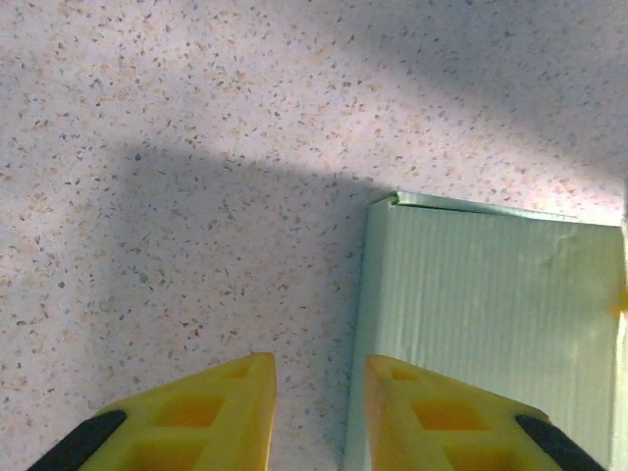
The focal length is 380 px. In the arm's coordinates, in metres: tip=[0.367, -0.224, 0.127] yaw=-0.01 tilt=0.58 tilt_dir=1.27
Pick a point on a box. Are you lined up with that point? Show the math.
Box: at (489, 296)
Going straight down, the gripper lands at: (281, 315)
Offset right in the image ≈ 0.088 m
Offset up in the image ≈ 0.013 m
Image right, in the arm's axes = (cos(yaw), sin(yaw)) = (cos(-0.01), sin(-0.01)) = (1.000, -0.010)
Image up, in the arm's axes = (-sin(yaw), cos(yaw)) = (0.010, 1.000)
Move = offset right * image right + offset up * image up = 0.088 * (1.000, -0.010) + 0.013 * (0.010, 1.000) = (0.088, 0.012) m
Goal = tip + move = (0.367, -0.224) + (0.088, 0.012) = (0.455, -0.212) m
Length of the move = sqrt(0.088^2 + 0.012^2) = 0.089 m
Lined up (within 0.02 m)? 0.089 >= 0.02, so no
